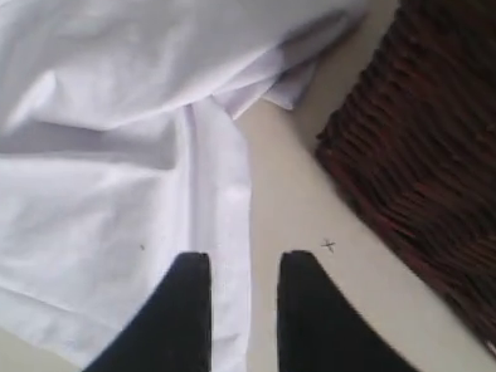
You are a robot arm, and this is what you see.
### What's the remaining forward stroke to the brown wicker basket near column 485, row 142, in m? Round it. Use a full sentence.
Ignoring sideways offset, the brown wicker basket near column 485, row 142 is ahead of the fingertips along the approach axis by 0.15 meters.

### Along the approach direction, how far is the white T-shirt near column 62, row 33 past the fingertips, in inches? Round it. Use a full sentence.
Moving straight along its axis, the tool tip reaches the level of the white T-shirt near column 62, row 33 after 13 inches.

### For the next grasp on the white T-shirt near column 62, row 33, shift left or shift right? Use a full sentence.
Compared with the jaws, the white T-shirt near column 62, row 33 is off to the left.

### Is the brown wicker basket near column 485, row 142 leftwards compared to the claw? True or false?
false

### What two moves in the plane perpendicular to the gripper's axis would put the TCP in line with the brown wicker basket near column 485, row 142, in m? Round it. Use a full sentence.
The gripper should go 0.11 meters to the right and 0.03 meters down.

